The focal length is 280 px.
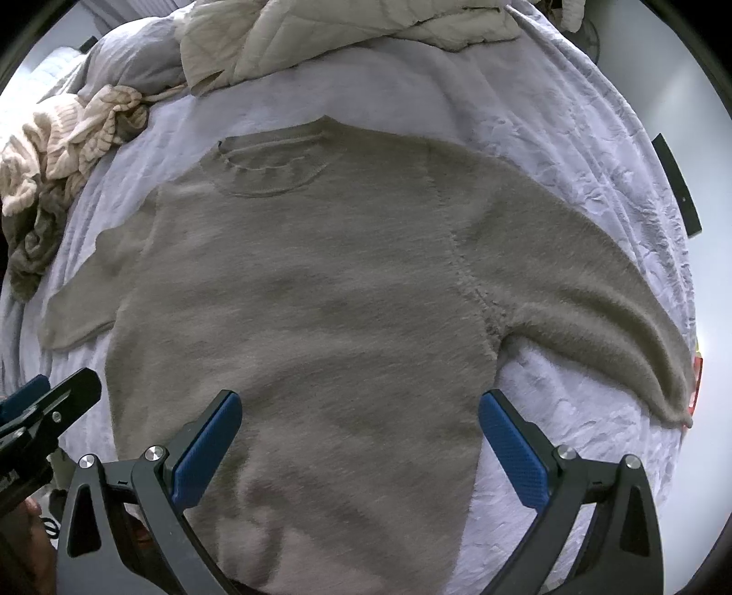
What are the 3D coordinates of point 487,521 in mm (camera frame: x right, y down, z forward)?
(98, 164, 156)

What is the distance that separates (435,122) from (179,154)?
0.323 metres

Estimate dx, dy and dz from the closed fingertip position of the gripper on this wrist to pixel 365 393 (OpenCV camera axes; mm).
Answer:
(2, 18, 51)

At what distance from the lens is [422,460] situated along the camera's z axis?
16.9cm

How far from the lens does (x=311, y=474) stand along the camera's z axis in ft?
0.557

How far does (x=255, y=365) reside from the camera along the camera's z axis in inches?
7.45

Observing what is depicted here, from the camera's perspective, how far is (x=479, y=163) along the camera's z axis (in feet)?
0.655

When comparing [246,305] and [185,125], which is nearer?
[246,305]

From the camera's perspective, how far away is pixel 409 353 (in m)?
0.181

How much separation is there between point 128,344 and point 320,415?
0.193m

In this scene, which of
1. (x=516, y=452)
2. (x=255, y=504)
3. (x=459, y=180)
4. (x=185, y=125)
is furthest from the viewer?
(x=185, y=125)

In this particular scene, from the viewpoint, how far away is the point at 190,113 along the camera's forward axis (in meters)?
0.284

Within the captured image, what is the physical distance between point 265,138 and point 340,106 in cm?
8.5

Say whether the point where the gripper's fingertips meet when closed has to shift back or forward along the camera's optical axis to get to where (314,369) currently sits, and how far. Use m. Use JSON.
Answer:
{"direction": "forward", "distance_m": 0.058}

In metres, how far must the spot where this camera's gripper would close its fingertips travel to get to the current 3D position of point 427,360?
0.066

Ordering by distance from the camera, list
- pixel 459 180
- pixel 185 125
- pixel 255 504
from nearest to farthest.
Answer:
1. pixel 255 504
2. pixel 459 180
3. pixel 185 125

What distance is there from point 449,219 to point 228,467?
9.64 inches

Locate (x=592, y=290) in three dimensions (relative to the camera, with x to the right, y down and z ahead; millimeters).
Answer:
(187, -16, 169)

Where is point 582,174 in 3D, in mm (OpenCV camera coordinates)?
(211, -129, 181)

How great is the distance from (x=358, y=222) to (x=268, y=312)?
0.313 ft

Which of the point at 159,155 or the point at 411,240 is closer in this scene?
the point at 411,240

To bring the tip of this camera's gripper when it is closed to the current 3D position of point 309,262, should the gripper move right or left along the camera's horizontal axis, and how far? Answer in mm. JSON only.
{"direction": "left", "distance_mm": 39}

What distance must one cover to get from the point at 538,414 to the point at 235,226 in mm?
288

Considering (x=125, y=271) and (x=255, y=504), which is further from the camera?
(x=125, y=271)

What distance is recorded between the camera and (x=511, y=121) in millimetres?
199

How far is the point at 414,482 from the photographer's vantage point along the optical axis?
17.2 centimetres

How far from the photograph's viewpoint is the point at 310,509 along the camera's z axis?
16.4 centimetres
